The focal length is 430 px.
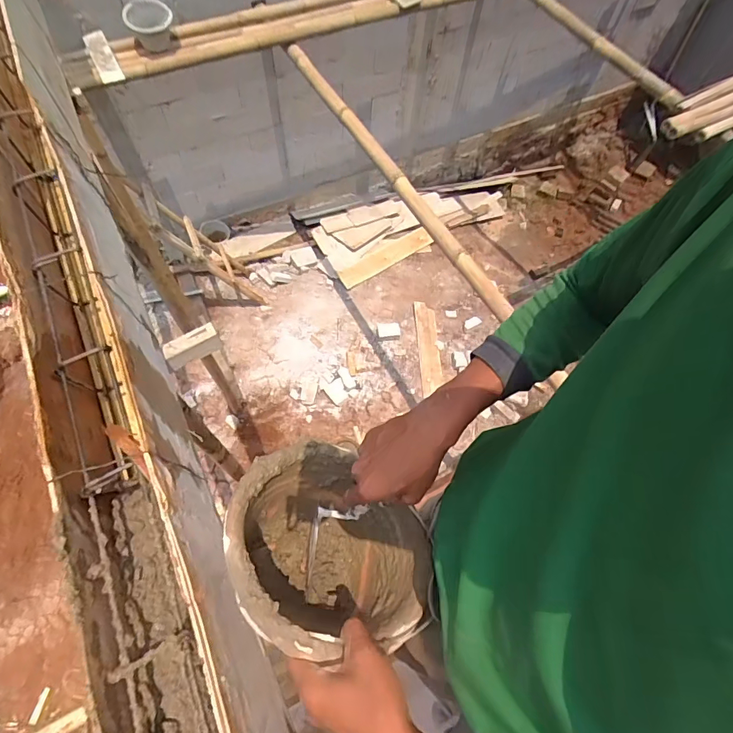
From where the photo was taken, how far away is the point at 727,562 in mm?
190

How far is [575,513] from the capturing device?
29.7cm

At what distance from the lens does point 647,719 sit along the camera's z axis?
0.749ft

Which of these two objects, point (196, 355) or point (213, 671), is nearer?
point (213, 671)

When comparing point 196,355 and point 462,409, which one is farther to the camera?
point 196,355

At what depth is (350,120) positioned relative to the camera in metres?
2.530

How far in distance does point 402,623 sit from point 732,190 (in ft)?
1.573

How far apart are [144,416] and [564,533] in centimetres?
52.5

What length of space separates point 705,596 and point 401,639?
338 mm

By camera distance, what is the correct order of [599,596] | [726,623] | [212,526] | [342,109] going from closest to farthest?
[726,623] < [599,596] < [212,526] < [342,109]

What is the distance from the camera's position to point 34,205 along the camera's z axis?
94.4 cm

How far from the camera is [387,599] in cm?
53.6

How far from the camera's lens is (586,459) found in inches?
11.21

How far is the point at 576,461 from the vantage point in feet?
0.972

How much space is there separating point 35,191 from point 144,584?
88.4 cm

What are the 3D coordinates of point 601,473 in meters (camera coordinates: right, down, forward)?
(0.146, 0.067, 0.269)

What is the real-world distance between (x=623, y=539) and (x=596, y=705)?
11.4cm

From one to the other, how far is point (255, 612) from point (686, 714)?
1.113 feet

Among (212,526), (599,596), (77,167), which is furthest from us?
(77,167)

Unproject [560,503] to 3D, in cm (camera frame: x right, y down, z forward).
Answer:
(14.1, 9.9, 31.5)

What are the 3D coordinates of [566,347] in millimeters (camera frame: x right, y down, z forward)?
(209, -20, 454)

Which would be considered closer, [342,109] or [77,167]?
[77,167]

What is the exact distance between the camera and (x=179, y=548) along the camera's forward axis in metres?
0.519
